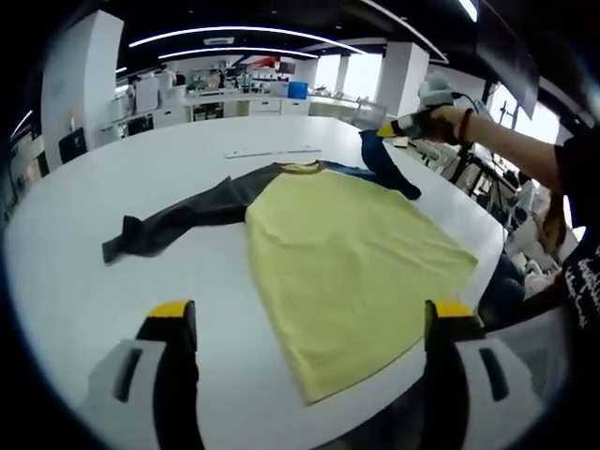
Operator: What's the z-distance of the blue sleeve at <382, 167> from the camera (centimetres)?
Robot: 41.9 cm
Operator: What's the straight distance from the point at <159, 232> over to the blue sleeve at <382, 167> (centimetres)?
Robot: 45.3 cm
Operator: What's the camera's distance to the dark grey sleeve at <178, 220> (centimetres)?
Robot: 25.2 cm
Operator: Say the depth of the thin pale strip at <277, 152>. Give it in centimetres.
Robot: 54.4 cm
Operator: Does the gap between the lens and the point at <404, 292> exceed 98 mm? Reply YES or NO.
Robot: YES
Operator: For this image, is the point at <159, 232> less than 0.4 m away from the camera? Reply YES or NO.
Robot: YES
